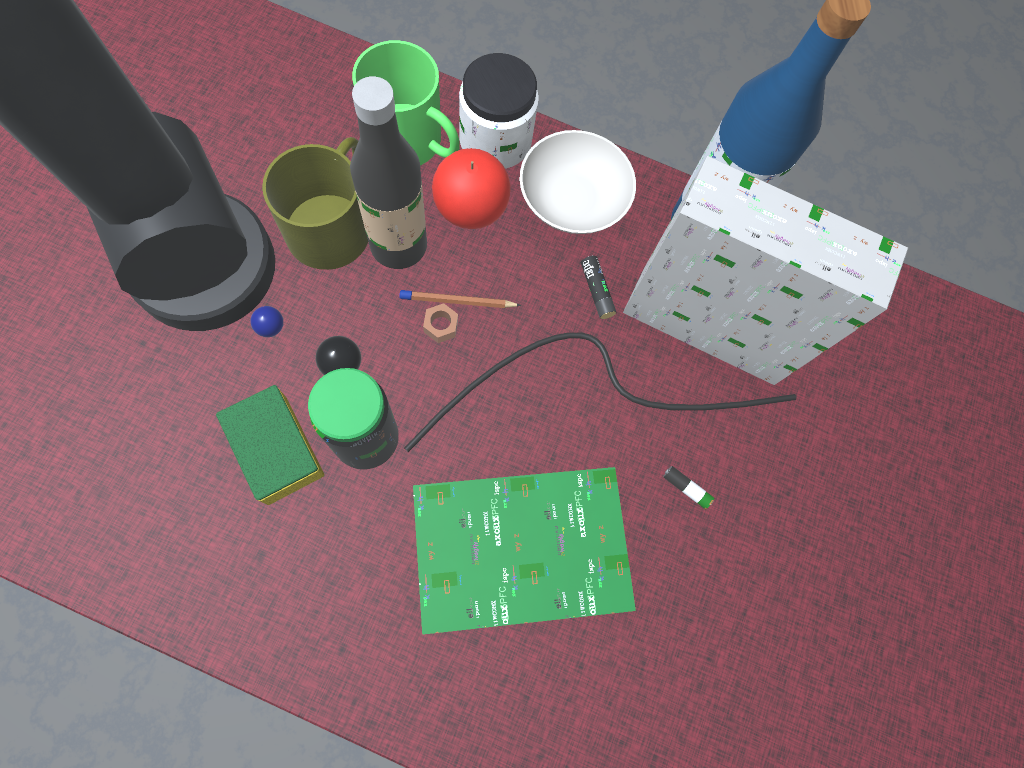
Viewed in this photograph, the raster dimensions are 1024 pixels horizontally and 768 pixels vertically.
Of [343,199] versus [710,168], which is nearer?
[710,168]

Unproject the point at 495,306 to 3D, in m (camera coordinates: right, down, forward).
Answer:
(-0.017, -0.079, 0.723)

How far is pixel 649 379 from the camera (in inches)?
28.27

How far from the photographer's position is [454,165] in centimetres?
69.2

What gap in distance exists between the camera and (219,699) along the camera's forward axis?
4.494 ft

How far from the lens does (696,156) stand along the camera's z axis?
5.930ft

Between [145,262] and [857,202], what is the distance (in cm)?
174.3

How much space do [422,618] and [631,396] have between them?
29.0 centimetres

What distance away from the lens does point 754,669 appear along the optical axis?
0.644m

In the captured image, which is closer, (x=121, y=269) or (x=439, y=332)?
(x=121, y=269)

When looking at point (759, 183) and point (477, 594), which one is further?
point (477, 594)

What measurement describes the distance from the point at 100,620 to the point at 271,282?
0.344 m

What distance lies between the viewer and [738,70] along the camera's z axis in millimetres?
1896

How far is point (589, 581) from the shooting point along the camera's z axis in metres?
0.647

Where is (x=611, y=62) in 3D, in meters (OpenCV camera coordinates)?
(0.264, -0.853, 1.874)

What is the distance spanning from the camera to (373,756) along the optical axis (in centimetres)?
136.0

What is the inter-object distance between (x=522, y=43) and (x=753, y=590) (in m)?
1.642
